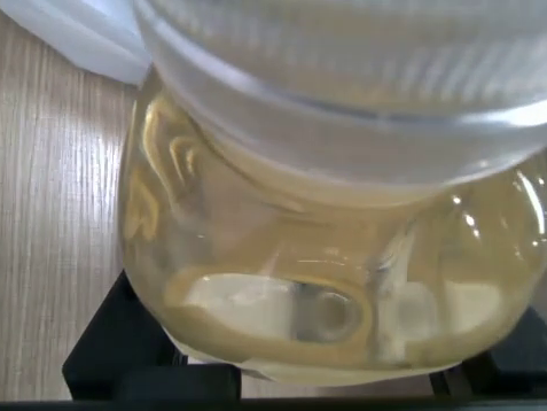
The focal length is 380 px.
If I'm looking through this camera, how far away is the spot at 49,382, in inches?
7.4 in
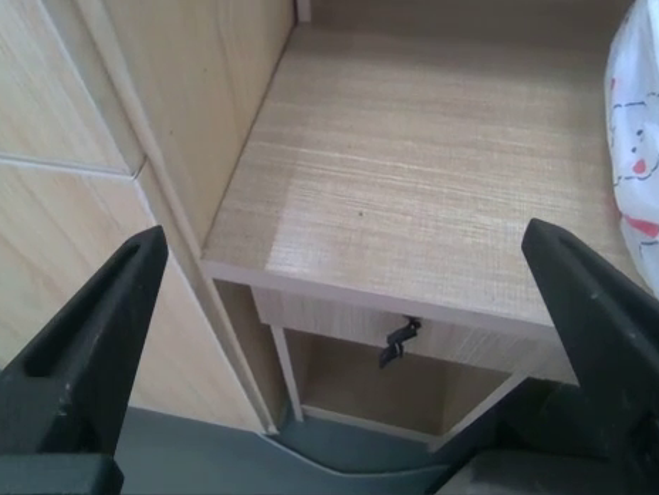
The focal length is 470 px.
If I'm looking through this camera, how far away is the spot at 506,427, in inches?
36.1 in
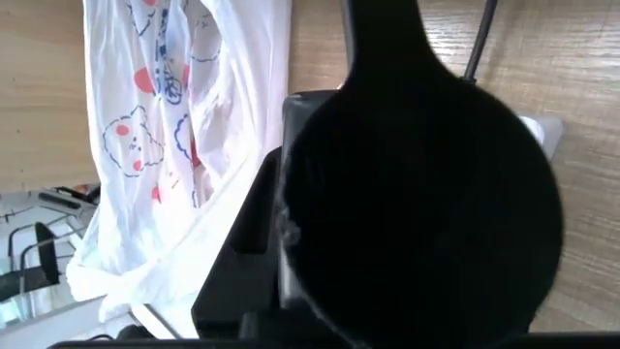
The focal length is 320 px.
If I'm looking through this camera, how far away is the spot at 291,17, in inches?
9.7 in
